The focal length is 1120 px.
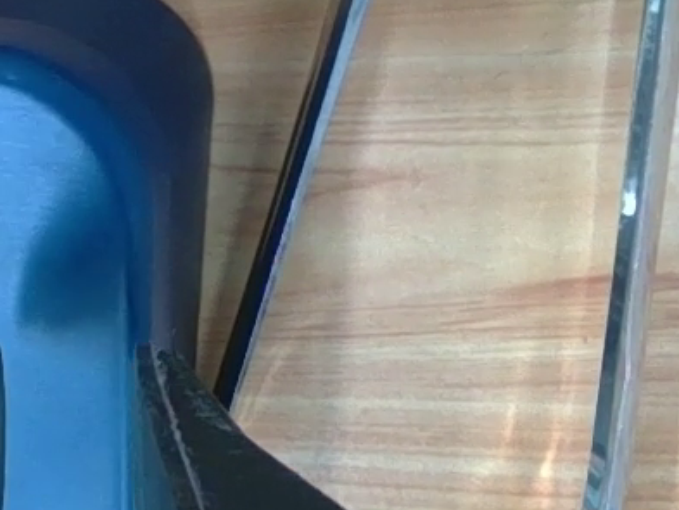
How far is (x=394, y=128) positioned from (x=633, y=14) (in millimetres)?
41

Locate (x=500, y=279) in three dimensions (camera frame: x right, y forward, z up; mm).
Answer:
(27, 213, -4)

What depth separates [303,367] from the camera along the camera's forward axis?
23.1 cm

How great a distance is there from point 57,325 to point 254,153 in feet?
0.20

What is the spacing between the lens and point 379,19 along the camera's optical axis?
18.9cm

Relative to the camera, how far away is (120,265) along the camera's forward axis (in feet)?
0.50

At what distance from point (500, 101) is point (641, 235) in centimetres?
3.4

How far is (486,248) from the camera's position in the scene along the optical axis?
21.0 cm

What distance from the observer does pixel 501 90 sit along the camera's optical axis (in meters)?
0.19

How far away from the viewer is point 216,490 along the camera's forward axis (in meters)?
0.09

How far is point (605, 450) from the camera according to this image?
0.752 ft

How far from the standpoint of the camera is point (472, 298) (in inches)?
8.51

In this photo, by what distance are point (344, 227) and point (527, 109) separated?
0.04 meters

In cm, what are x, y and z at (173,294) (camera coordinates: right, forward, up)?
(-2.6, 17.1, -0.6)

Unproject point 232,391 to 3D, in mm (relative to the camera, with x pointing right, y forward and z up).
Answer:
(-23, 233, -28)

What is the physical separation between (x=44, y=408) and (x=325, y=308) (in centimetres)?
7.0

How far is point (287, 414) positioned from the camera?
0.24 m

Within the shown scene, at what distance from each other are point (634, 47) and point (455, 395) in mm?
76
